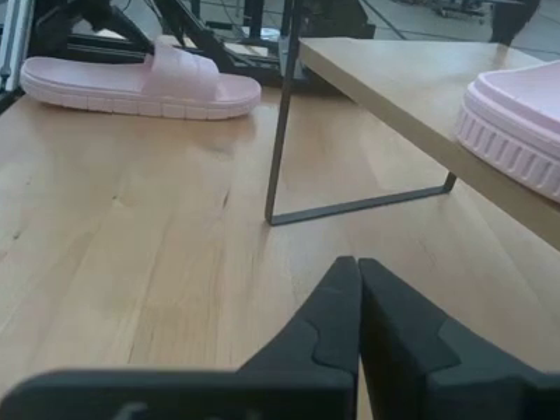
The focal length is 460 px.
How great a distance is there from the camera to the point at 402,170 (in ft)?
1.548

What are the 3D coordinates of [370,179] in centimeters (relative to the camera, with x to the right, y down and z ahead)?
(9.0, -3.0, 44.7)

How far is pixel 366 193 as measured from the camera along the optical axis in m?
0.424

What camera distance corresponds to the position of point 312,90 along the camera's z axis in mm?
627

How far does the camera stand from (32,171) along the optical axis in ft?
1.275

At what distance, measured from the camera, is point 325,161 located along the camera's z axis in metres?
0.466

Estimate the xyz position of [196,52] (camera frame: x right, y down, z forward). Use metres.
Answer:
(-0.107, -0.205, 0.605)

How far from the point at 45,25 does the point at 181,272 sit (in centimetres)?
41.5

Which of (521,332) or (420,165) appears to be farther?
(420,165)

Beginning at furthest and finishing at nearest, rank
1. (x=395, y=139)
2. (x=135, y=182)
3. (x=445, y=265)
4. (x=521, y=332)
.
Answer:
(x=395, y=139), (x=135, y=182), (x=445, y=265), (x=521, y=332)

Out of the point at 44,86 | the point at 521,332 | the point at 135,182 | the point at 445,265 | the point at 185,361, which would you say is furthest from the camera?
the point at 44,86

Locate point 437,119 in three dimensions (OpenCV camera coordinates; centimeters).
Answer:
(7.0, -4.0, 19.8)

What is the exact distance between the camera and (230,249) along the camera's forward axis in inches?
13.29

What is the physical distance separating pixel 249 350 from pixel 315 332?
209 millimetres

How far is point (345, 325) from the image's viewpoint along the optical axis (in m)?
0.071

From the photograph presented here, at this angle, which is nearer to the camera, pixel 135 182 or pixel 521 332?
pixel 521 332

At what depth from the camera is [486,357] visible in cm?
6.1

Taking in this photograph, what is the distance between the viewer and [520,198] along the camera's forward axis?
15.7 cm

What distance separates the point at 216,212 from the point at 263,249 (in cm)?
5.7

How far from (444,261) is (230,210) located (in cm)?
17.8

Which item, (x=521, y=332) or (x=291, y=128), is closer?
(x=521, y=332)

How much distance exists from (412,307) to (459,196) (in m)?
0.398

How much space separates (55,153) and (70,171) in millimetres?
37
